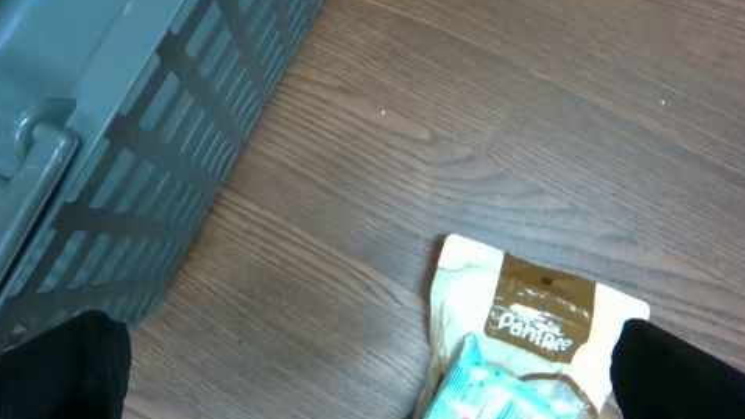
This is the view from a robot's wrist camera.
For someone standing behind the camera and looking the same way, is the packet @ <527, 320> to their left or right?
right
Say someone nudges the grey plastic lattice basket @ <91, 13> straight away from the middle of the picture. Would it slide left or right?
left
